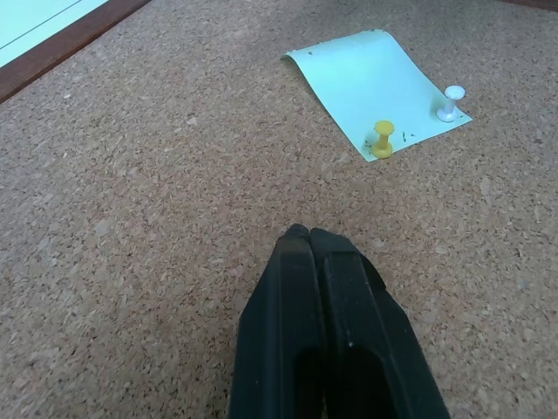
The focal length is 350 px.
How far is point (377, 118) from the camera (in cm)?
13.8
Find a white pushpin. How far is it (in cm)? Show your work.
Location: (454, 93)
Opposite edges: (444, 120), (457, 85)
Span in the image = √((457 − 444)² + (120 − 85)²) = 37 px
Real span ≈ 1.4 cm
Distance = focal length × real span ÷ span in the image = 350 × 1.4 ÷ 37 = 13.2 cm
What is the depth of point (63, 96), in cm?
14.6
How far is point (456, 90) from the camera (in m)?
0.128
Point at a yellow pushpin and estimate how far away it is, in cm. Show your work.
Location: (382, 148)
Opposite edges: (380, 158), (384, 121)
Span in the image = √((384 − 380)² + (158 − 121)²) = 37 px
Real span ≈ 1.3 cm
Distance = focal length × real span ÷ span in the image = 350 × 1.3 ÷ 37 = 12.3 cm
